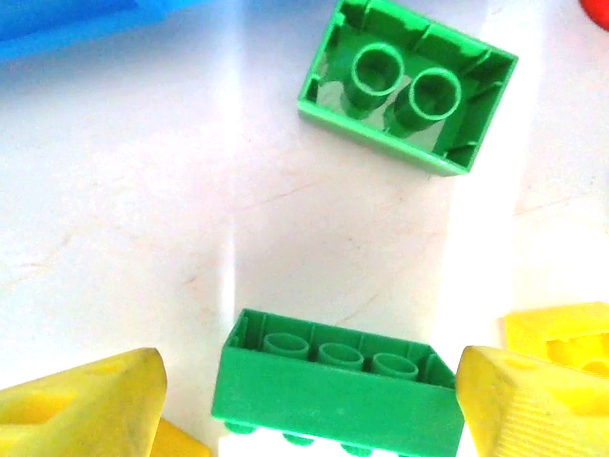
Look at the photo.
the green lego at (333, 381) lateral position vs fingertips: 0.2 inches to the right.
